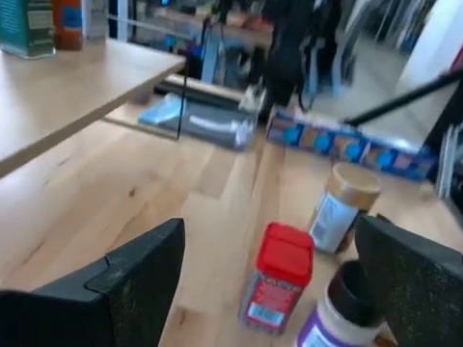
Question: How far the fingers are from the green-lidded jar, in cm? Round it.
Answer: The gap from the gripper tips to the green-lidded jar is around 37 cm.

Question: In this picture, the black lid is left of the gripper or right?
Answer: To bring the tool in line with the black lid, nudge it right.

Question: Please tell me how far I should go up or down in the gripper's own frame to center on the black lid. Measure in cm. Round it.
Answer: In the end effector frame, the vertical misalignment between the approach axis and the black lid is 9 cm down.

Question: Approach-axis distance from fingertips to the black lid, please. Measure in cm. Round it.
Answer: Looking down the gripper's axis, the fingertips are behind the black lid by 7 cm.

